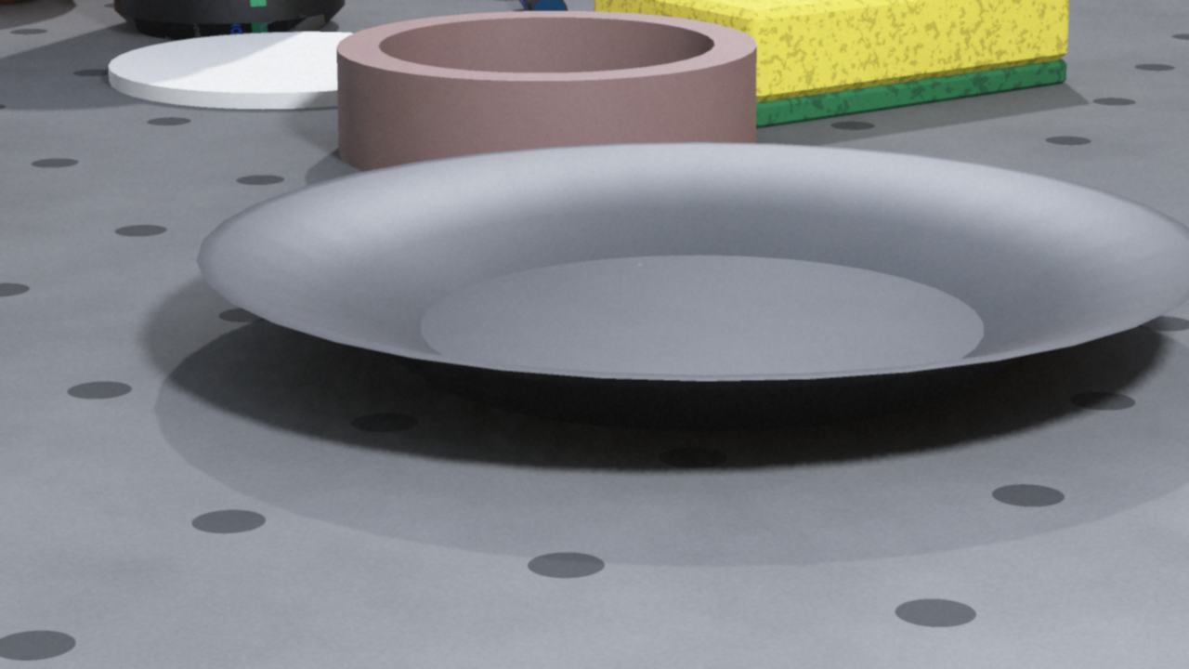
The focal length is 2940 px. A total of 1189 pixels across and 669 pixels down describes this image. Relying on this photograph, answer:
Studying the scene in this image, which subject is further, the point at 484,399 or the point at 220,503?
the point at 484,399

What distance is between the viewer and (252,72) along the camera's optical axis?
744 mm

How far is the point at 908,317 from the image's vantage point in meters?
0.508

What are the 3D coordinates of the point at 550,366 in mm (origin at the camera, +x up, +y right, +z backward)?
(-5, -7, -479)

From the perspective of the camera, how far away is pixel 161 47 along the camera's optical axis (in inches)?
30.71

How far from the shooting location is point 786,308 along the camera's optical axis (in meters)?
0.515

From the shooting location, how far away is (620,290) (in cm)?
52.7

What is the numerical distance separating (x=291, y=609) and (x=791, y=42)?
336mm

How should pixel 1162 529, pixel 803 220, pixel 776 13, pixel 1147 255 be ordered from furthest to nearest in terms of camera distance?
pixel 776 13, pixel 803 220, pixel 1147 255, pixel 1162 529

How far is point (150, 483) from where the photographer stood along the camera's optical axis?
43.3 centimetres

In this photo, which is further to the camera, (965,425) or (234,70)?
(234,70)

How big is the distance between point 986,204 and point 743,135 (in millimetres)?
113

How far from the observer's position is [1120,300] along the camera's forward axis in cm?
47.8

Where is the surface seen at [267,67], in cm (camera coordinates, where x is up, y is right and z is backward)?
(6.8, -8.4, -75.1)

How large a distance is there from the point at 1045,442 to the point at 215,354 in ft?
0.472

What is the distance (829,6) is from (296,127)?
0.424ft

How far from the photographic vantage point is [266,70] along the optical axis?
74.7cm
